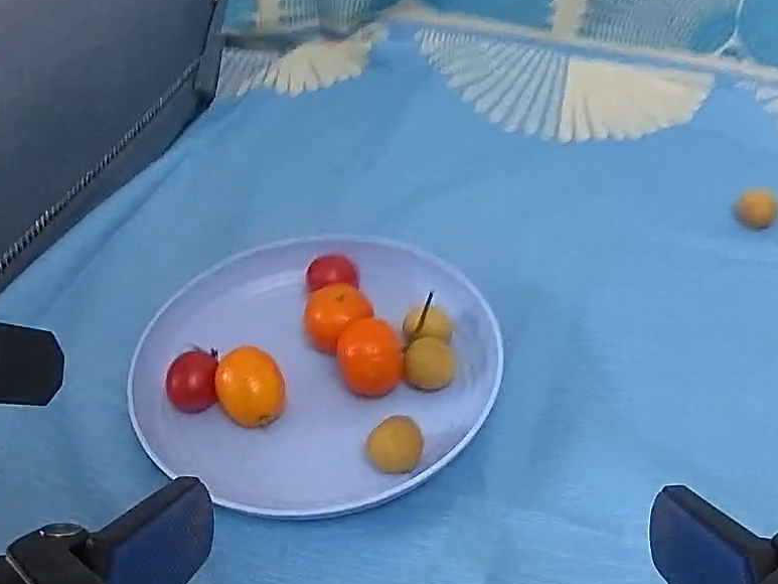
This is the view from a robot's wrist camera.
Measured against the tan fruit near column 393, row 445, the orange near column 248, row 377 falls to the left in the image.
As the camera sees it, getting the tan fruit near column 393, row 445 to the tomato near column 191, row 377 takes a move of 4 inches to the left, 1 inch up and 1 inch forward.
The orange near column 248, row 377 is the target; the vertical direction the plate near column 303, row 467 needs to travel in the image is up.
